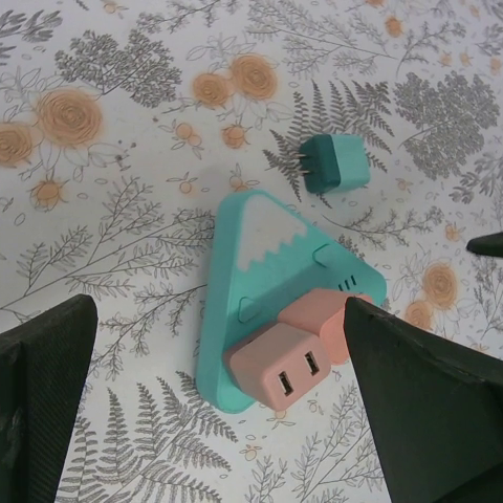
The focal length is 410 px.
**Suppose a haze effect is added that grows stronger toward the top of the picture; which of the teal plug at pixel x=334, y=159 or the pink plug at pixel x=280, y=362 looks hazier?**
the teal plug

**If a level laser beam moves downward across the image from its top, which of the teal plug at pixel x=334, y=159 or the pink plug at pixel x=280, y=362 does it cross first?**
the teal plug

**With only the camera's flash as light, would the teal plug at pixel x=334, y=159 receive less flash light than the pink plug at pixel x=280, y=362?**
yes

